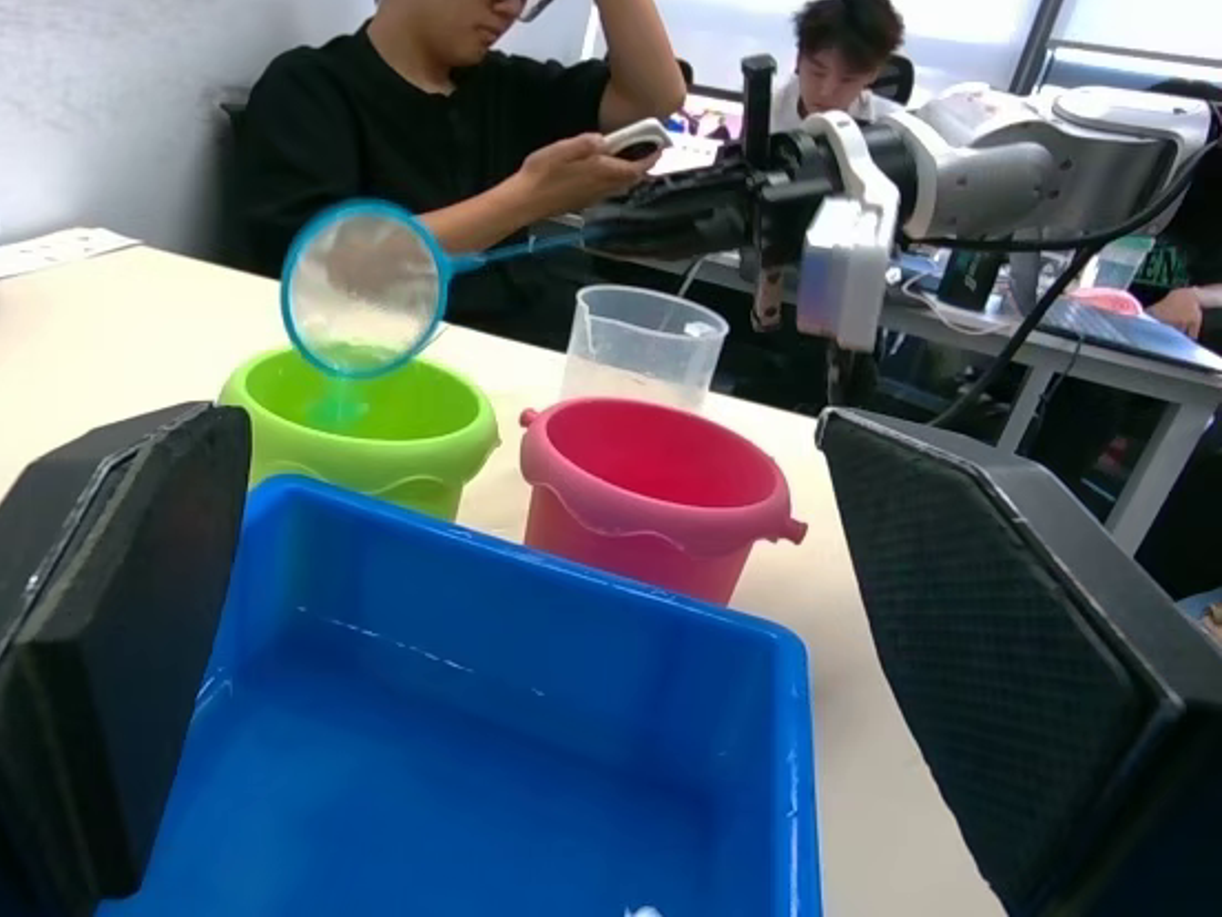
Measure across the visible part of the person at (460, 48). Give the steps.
Physical size: about 42.9 cm
Edges: (264, 71), (662, 26)
Size in pixels = sqrt((662 - 264)^2 + (71 - 26)^2) = 401 px
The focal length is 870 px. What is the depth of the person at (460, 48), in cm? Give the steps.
Depth = focal length * physical size / size in pixels = 870 * 42.9 / 401 = 93.1 cm
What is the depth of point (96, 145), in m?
0.794
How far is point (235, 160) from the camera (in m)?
1.016
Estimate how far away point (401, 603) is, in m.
0.296
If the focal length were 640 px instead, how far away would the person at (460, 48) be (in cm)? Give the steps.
Depth = focal length * physical size / size in pixels = 640 * 42.9 / 401 = 68.5 cm
